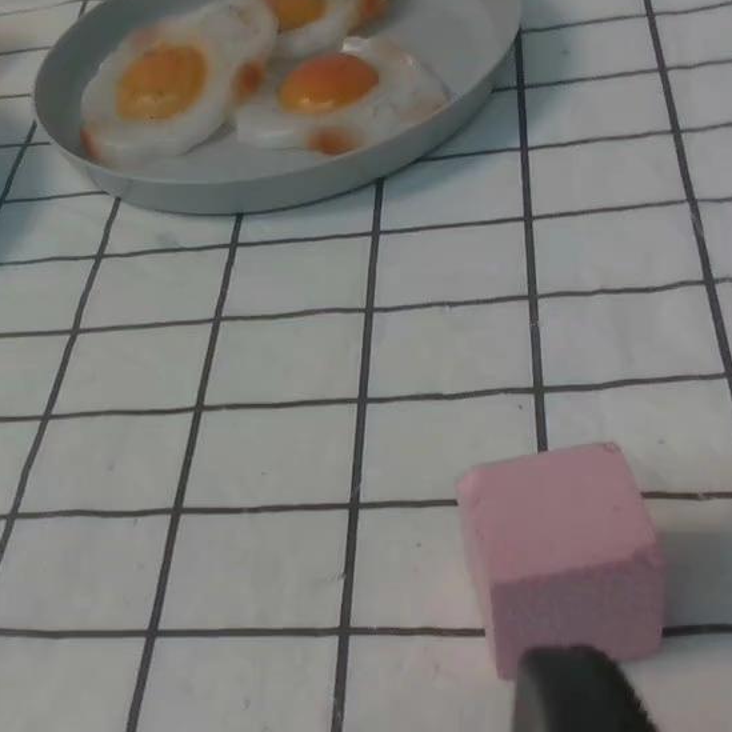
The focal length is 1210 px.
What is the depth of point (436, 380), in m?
0.34
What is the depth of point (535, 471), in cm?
26.1
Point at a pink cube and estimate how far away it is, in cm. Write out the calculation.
Location: (560, 555)
Endpoints: (472, 574), (657, 544)
Apparent size = √((657 - 472)² + (574 - 544)²) = 187 px
Real size ≈ 3.7 cm
Distance from the camera = focal length × real size / apparent size = 1210 × 3.7 / 187 = 23.9 cm
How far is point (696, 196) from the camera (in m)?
0.37
